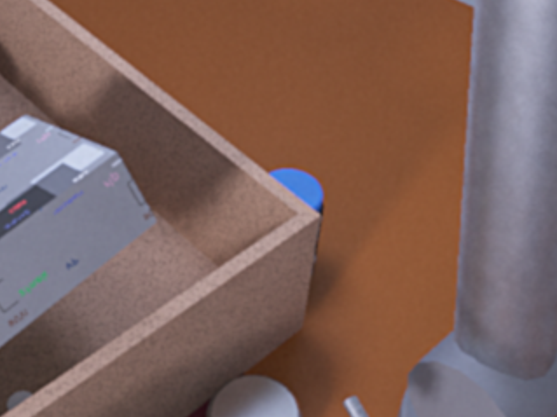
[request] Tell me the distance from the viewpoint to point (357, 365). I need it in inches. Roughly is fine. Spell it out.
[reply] thirty-six inches
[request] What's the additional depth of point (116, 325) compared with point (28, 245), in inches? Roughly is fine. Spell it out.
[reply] ten inches
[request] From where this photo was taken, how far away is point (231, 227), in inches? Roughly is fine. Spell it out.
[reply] thirty-six inches
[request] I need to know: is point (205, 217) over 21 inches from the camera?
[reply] yep
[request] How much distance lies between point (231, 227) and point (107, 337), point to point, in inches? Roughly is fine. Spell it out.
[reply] six inches
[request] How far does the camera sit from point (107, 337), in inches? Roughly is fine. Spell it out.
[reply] thirty-five inches
